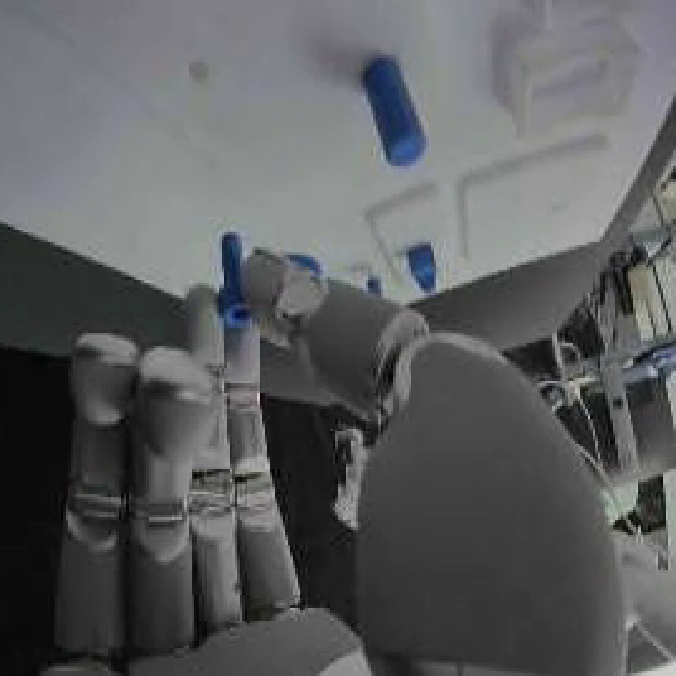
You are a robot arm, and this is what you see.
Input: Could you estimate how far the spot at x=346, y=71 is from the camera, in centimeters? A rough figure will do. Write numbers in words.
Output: fourteen centimetres
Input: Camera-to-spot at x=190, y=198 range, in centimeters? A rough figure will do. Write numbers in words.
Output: eighteen centimetres
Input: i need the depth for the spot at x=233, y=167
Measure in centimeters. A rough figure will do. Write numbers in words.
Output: seventeen centimetres
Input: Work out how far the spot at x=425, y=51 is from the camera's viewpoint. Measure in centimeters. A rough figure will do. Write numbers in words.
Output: fourteen centimetres
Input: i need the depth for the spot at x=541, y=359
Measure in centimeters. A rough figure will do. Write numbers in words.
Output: one hundred twenty-eight centimetres
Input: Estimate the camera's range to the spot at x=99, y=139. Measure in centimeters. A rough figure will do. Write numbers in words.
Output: thirteen centimetres
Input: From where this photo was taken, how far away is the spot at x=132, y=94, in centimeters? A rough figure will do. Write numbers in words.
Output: twelve centimetres
